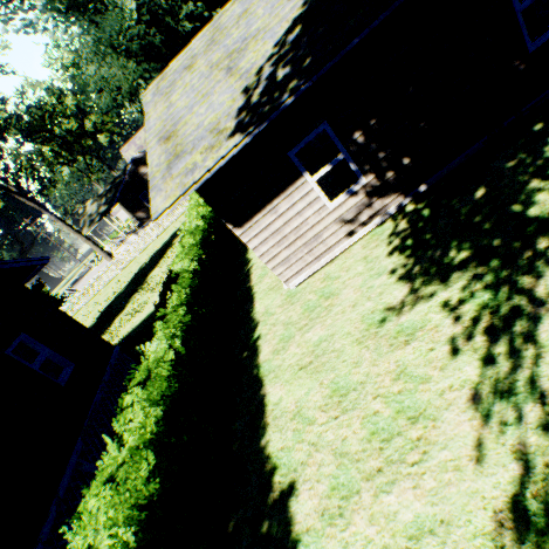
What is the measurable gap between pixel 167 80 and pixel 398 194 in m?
7.47

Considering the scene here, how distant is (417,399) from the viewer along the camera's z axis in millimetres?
4808

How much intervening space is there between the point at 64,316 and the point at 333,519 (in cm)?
1136

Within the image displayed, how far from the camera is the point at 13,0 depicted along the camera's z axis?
2065 centimetres

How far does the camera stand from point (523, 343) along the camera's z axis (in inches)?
170

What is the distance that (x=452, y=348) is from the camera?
16.5ft

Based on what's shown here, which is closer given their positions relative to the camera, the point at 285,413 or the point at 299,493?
the point at 299,493

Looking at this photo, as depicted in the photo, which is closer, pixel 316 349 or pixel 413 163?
pixel 316 349

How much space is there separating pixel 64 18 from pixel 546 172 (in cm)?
2111

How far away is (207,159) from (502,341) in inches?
230

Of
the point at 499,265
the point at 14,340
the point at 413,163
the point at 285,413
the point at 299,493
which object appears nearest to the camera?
the point at 299,493

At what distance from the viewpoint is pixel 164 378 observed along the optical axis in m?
7.01

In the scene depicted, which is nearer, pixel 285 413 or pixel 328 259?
pixel 285 413

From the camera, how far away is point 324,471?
503cm

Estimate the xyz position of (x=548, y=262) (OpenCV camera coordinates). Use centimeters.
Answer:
(384, -16, 492)

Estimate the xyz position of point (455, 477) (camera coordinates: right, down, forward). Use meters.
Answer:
(2.00, 2.24, 3.76)

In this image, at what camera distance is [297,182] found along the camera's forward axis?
28.2 feet

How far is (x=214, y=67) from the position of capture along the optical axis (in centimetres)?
965

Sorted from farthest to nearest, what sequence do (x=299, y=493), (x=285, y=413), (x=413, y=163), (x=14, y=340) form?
(x=14, y=340) > (x=413, y=163) > (x=285, y=413) > (x=299, y=493)

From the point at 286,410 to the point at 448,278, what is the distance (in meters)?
3.67

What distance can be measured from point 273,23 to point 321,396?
25.8 feet

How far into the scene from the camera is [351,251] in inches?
359

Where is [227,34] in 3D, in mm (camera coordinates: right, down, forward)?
(-1110, -5991, 10266)
